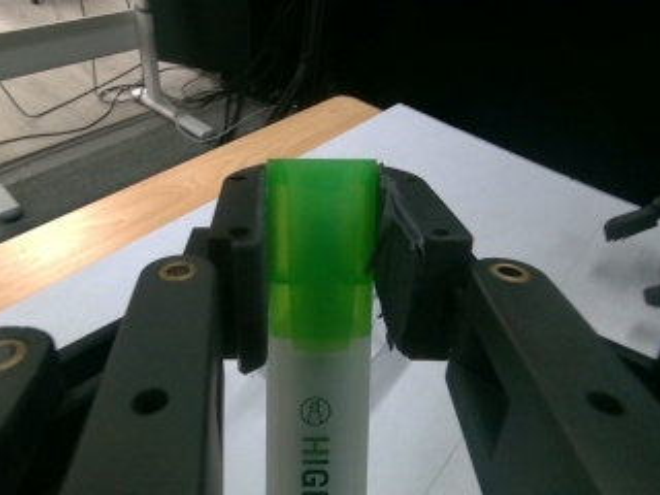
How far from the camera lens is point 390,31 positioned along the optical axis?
1.36 m

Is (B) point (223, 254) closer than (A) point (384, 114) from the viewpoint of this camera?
Yes

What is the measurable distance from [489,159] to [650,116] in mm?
665

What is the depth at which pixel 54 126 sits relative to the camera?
5.541 feet

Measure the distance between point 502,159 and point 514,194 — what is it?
0.264 feet

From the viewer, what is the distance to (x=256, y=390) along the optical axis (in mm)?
302

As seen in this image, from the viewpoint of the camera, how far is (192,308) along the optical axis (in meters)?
0.07

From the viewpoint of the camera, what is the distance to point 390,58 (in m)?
1.40

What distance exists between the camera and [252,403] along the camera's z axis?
29.5 centimetres

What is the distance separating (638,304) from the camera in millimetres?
426

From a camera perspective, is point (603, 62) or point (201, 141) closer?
point (603, 62)

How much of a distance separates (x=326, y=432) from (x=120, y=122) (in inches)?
77.86

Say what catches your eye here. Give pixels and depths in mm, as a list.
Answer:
- green cap (320,248): 104 mm

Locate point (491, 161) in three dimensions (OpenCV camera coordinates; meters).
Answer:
(0.203, -0.108, 0.586)

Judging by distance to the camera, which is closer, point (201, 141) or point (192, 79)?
point (201, 141)

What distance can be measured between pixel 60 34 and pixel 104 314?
157.8cm

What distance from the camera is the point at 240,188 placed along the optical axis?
0.10 m

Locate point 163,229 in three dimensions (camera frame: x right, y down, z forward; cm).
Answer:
(-15.5, -1.6, 40.6)
